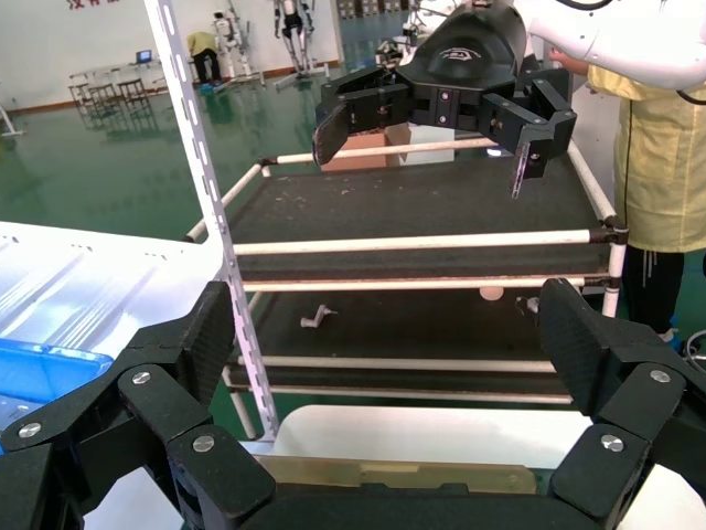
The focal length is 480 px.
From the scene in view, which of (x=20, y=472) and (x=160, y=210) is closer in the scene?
(x=20, y=472)

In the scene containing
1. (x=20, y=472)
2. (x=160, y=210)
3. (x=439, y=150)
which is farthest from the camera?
(x=160, y=210)

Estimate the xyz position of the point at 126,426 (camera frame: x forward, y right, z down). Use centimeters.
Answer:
(10.1, -4.8, 3.4)

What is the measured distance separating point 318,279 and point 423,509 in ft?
3.565

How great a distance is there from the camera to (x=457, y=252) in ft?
3.672

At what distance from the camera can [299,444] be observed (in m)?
0.703

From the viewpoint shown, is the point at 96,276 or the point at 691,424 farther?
the point at 96,276

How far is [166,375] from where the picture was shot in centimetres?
10.6

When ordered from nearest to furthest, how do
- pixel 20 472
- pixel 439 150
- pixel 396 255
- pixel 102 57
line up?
pixel 20 472 < pixel 396 255 < pixel 439 150 < pixel 102 57

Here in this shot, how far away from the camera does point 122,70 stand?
5637 mm

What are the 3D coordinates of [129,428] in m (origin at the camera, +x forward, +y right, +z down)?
(0.102, -0.048, 0.035)

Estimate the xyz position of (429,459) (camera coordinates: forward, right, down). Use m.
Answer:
(0.687, 0.111, 0.282)

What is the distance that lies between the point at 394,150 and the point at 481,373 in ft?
2.540

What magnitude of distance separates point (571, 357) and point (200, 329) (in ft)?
0.338

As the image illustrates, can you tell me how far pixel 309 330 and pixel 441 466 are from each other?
0.843 meters

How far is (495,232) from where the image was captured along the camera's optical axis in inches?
45.77

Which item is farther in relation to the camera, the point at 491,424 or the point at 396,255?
the point at 396,255

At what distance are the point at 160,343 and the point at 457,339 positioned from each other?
1324mm

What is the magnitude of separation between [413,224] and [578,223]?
403 mm

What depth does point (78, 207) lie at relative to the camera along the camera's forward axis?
3.781 meters

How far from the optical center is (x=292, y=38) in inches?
216.46

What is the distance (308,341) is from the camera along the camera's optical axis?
139.1 centimetres

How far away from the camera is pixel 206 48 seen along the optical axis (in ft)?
18.318
